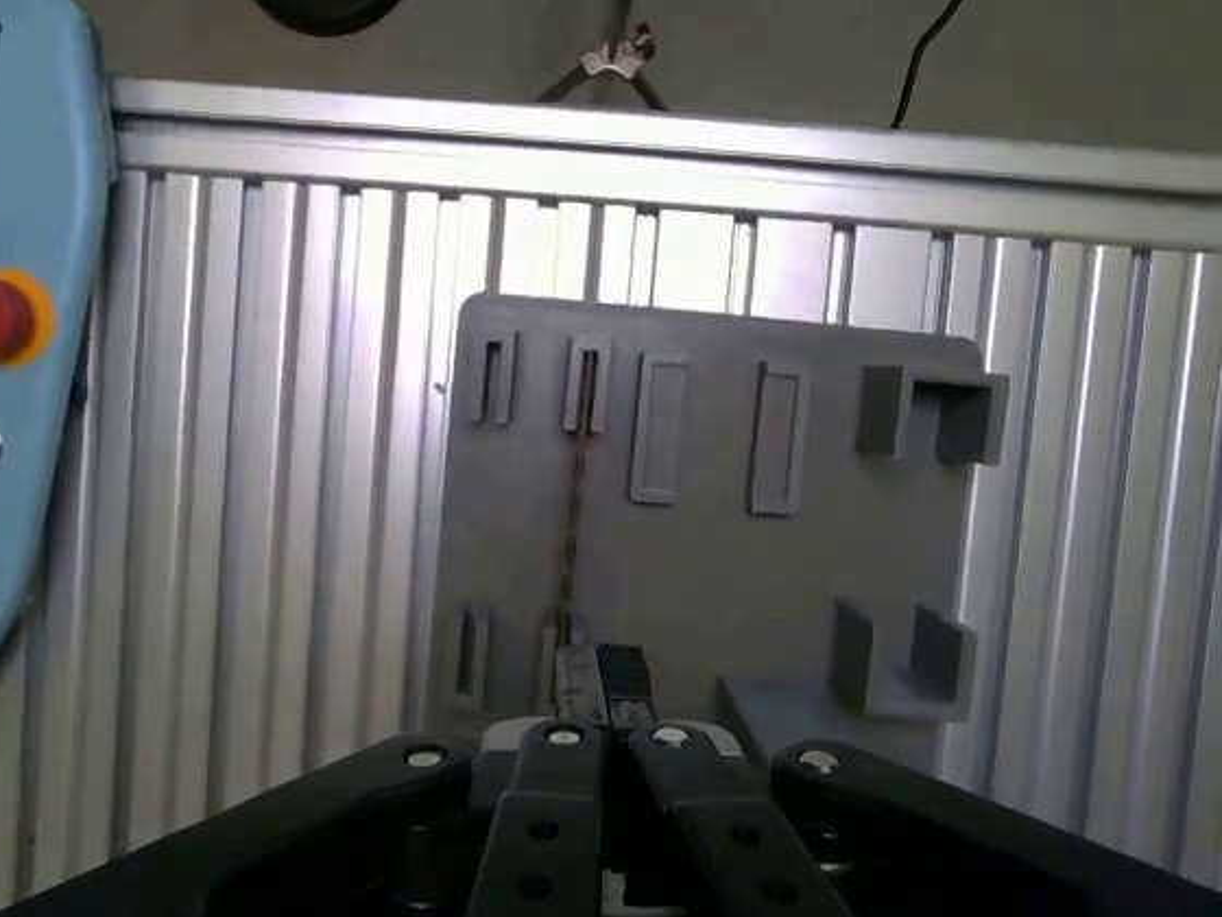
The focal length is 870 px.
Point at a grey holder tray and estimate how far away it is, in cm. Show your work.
Position in the image: (777, 466)
Endpoints: (444, 511), (957, 556)
Span in pixels = √((957 − 444)² + (556 − 511)²) = 515 px
True span ≈ 20.6 cm
Depth = focal length × true span / span in pixels = 870 × 20.6 / 515 = 34.8 cm
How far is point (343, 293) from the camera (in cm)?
34.9
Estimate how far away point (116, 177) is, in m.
0.33
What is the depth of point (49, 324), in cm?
31.6
